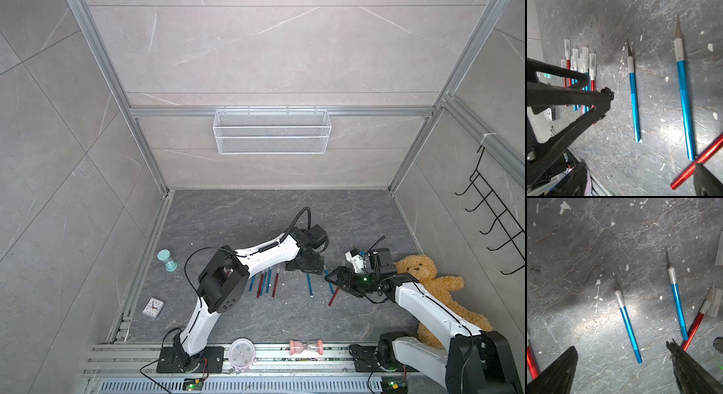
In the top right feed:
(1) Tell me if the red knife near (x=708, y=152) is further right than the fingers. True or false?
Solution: True
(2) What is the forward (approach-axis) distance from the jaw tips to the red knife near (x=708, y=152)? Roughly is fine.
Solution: 2 centimetres
